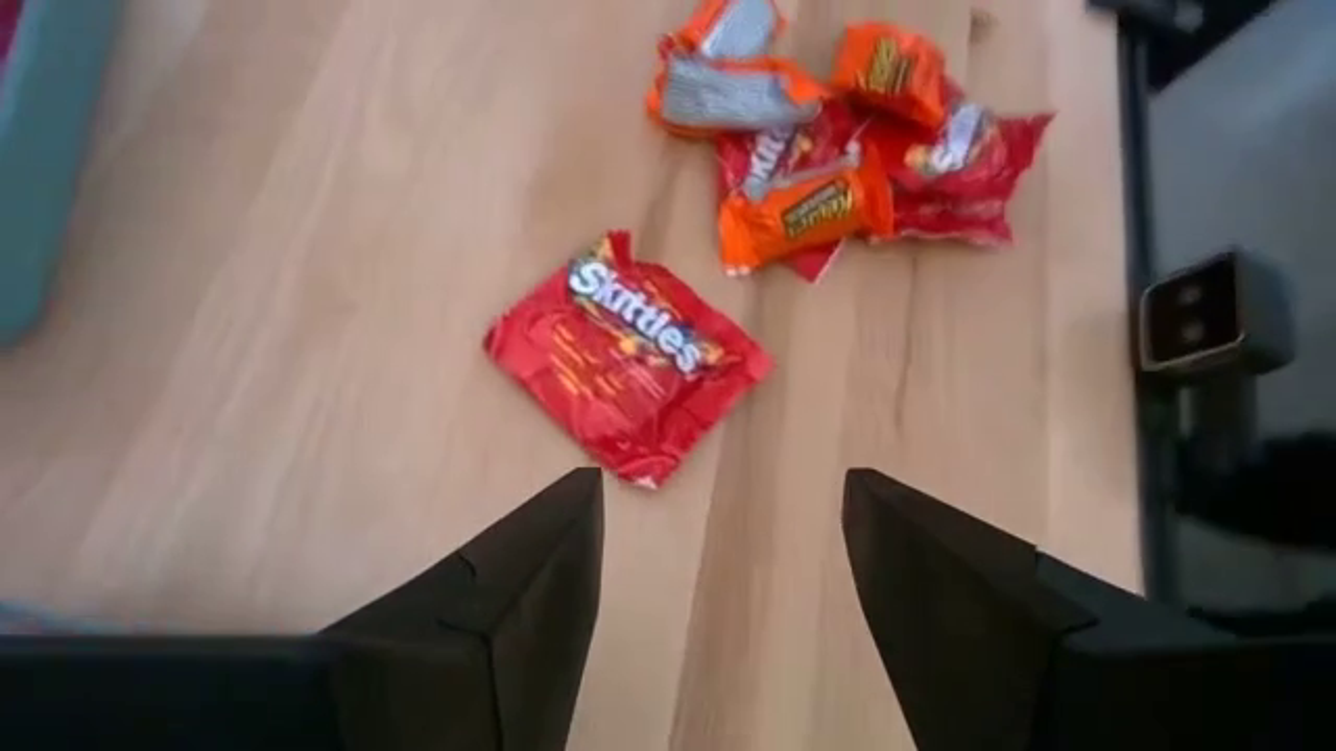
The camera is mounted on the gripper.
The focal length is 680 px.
estimated width of the red pack seen at (633, 361): 3.2 inches
the red pack seen at (633, 361) distance to camera: 9.7 inches
estimated 3D distance, the red pack seen at (633, 361) to the orange packet seen at (888, 61): 7.4 inches
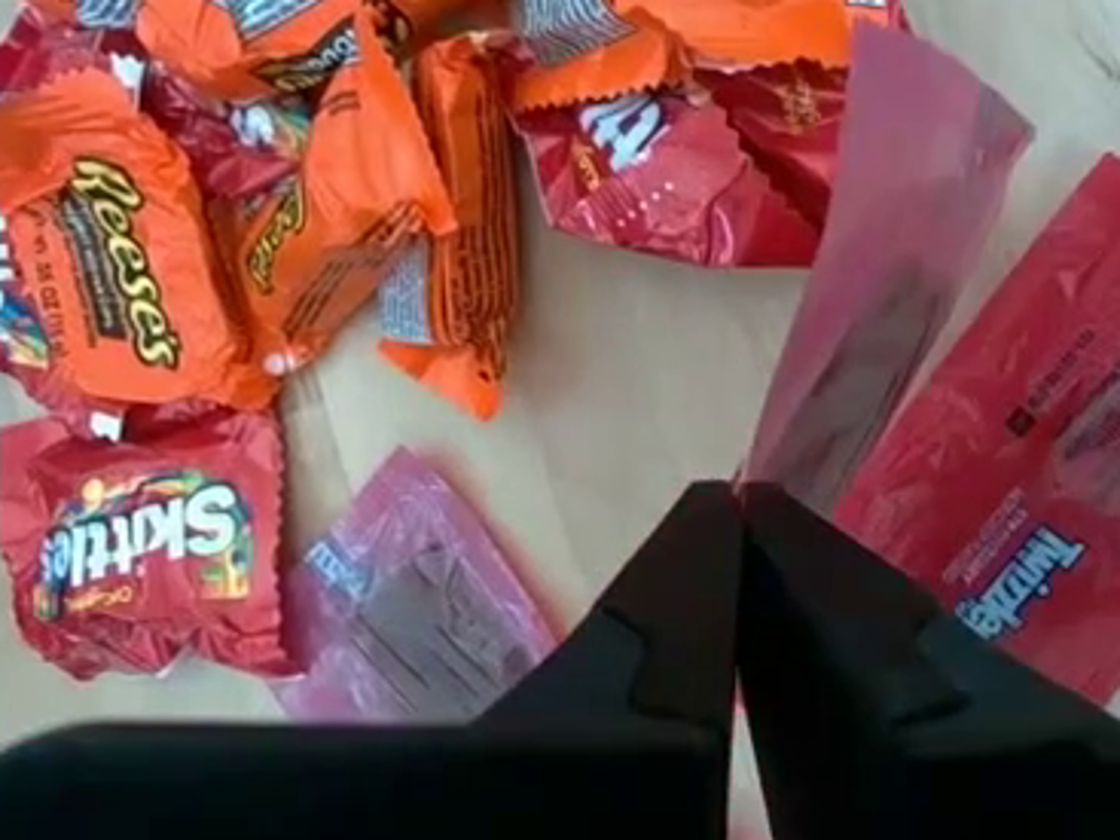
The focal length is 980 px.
the orange candy seen at (77, 169) distance to camera: 8.0 inches
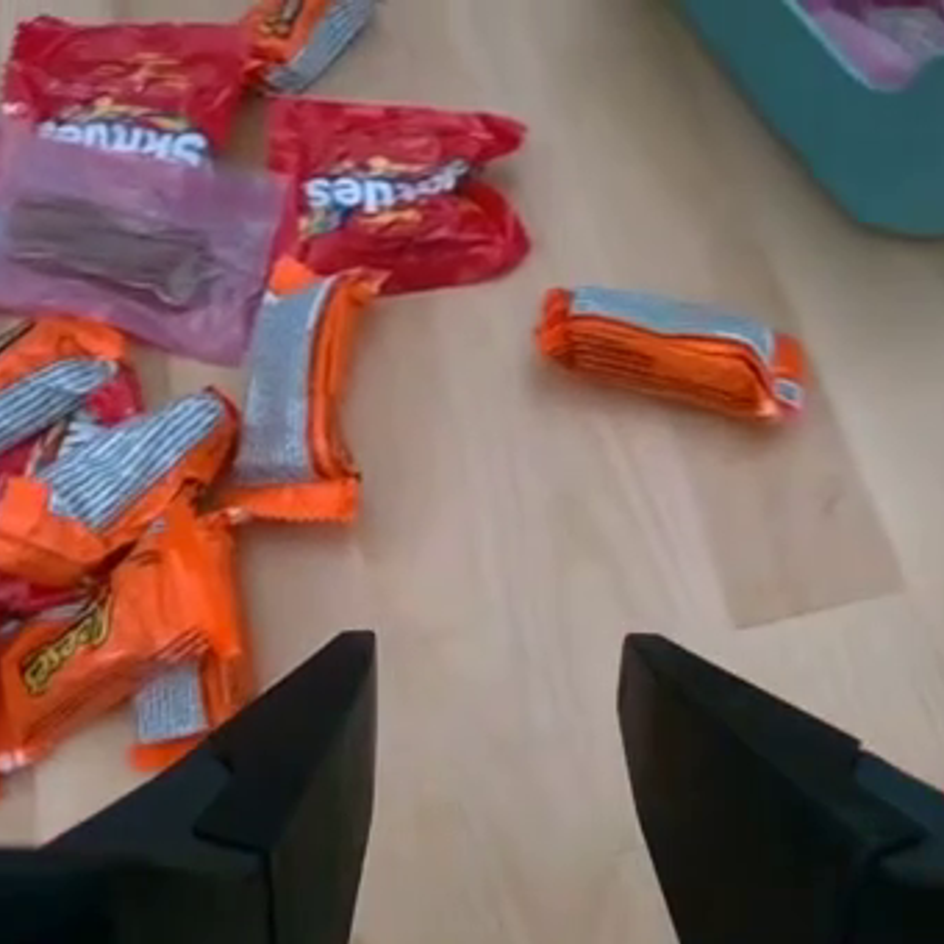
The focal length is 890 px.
the pink packet seen at (70, 231) distance to camera: 10.8 inches
